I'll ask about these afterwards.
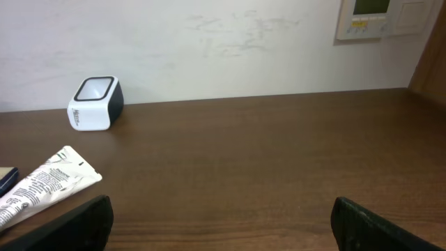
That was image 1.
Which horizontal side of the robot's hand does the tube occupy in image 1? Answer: left
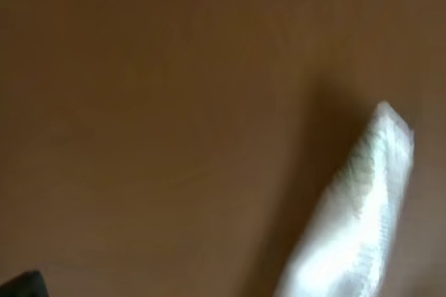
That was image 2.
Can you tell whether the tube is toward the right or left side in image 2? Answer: right
